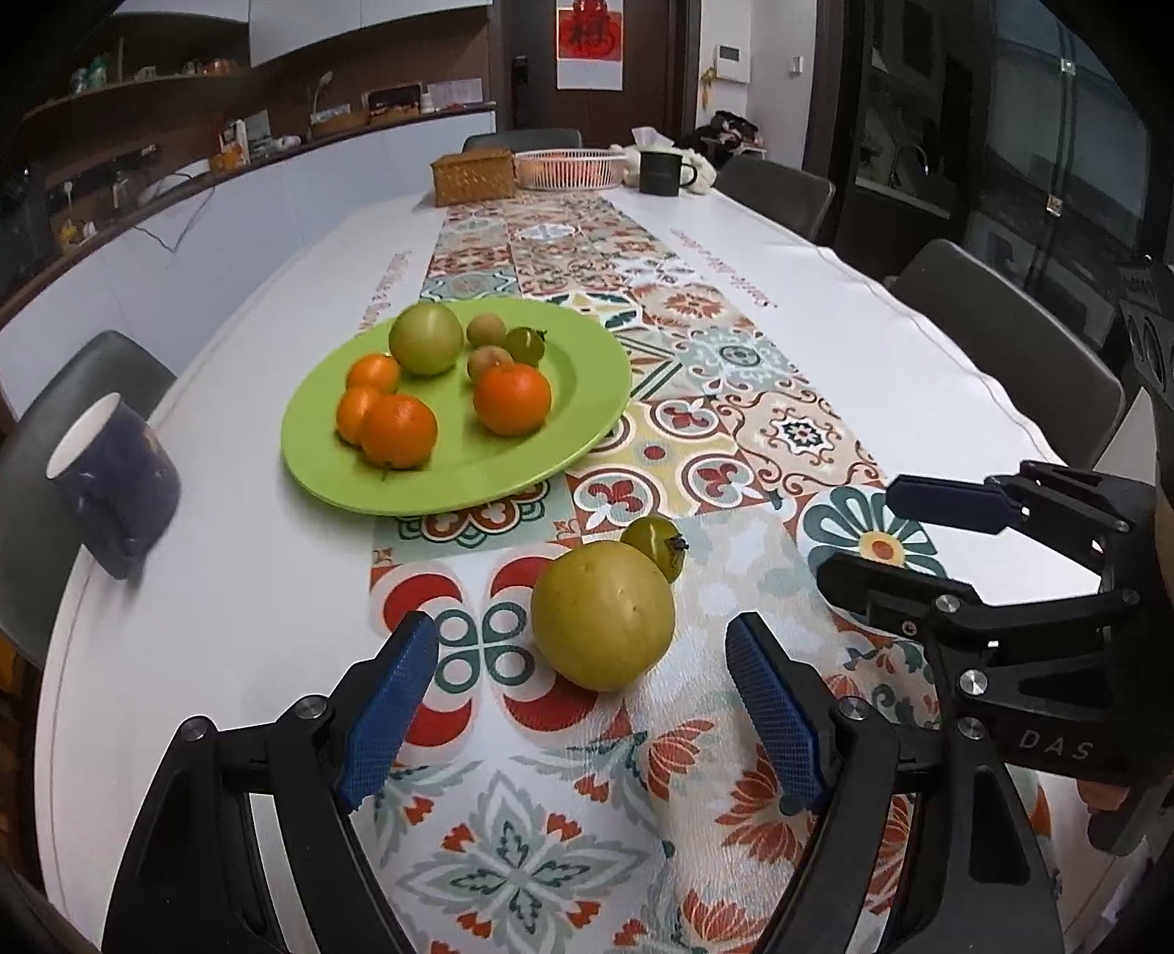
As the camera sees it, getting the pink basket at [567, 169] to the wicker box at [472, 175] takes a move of 17.8 centimeters to the left, 5.2 centimeters down and 5.5 centimeters back.
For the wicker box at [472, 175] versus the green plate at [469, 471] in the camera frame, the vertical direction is up.
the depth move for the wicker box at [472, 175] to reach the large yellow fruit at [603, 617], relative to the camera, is closer
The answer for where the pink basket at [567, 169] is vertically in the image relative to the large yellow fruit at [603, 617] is up.
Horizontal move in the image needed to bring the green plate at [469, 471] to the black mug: right.
